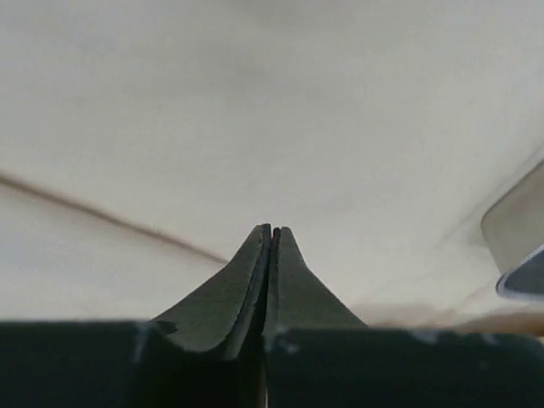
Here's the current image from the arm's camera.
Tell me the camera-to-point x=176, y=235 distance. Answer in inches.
Point x=176, y=235 sits about 11.1 inches away.
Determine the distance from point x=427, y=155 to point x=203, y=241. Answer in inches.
It comes to 5.4 inches.
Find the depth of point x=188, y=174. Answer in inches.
Roughly 9.7 inches.
